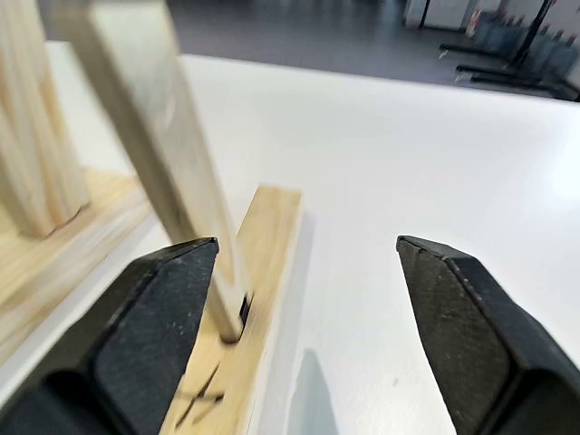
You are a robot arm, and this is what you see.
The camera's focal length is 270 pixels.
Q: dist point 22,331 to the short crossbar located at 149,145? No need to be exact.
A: approx 14 centimetres
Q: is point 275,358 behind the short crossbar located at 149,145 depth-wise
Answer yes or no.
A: yes
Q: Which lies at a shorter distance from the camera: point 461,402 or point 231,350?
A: Closer: point 461,402
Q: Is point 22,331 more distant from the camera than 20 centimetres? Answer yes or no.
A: no
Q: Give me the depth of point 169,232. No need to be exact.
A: 9 centimetres or so.
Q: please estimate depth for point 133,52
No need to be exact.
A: It's about 6 centimetres away.
